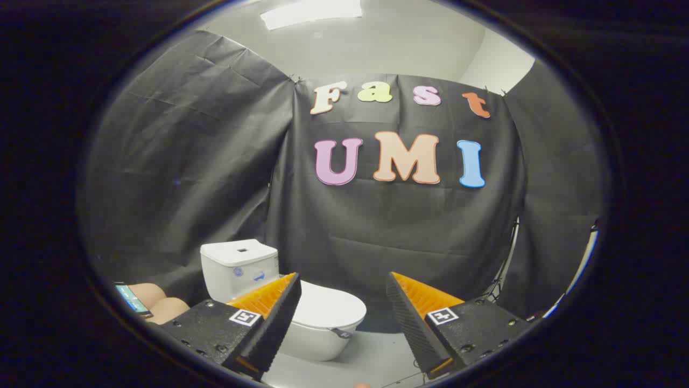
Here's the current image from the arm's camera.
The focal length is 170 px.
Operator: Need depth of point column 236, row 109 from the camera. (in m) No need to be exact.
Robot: 0.75 m or so.
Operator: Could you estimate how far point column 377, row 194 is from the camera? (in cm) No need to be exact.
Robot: 84 cm, roughly.
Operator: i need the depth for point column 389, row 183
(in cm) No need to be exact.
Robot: It's about 84 cm away.
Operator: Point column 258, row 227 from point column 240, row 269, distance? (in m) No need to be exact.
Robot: My estimate is 0.45 m.
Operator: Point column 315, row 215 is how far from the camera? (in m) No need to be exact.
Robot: Maybe 0.89 m.
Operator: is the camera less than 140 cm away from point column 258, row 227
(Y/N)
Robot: Y
